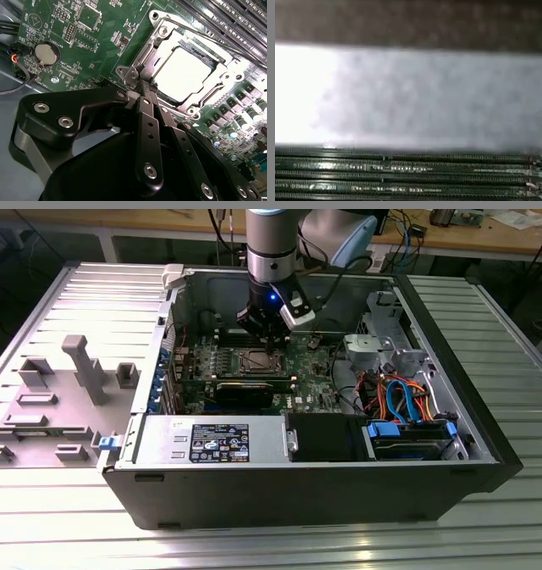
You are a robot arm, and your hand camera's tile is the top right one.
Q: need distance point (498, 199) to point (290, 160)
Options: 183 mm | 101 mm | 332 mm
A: 101 mm
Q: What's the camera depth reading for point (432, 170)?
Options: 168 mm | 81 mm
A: 168 mm
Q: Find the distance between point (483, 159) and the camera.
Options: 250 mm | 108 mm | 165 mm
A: 165 mm
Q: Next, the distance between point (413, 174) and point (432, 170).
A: 9 mm.
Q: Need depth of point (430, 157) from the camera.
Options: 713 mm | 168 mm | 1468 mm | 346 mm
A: 168 mm
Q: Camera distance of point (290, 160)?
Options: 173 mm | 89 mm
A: 173 mm
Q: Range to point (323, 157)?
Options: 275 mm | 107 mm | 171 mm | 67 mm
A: 171 mm
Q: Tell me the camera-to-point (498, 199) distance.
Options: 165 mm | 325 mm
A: 165 mm
